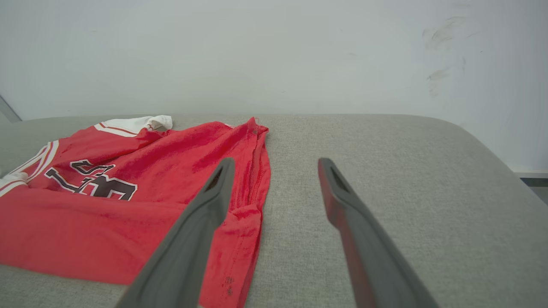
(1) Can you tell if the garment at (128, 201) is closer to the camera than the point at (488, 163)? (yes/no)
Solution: yes
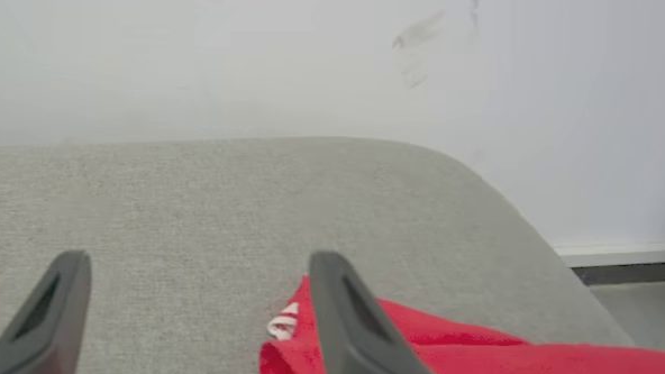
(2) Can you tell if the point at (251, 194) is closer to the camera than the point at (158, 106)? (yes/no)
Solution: yes
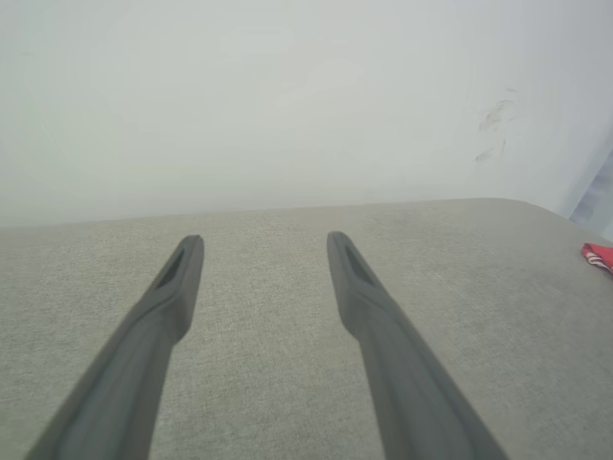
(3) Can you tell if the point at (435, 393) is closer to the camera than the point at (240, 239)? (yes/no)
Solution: yes
